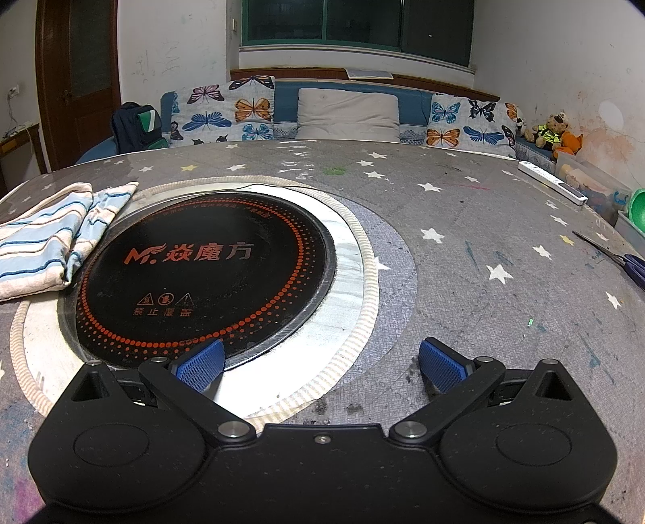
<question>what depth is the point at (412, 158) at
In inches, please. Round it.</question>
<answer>17 inches</answer>
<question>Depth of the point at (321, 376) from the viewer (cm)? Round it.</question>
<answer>14 centimetres</answer>
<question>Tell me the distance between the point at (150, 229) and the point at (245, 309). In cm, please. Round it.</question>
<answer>15 centimetres</answer>
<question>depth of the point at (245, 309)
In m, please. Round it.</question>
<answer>0.18 metres</answer>
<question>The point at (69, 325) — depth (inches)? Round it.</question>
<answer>6 inches</answer>
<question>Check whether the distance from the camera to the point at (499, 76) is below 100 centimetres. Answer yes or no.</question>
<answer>no</answer>
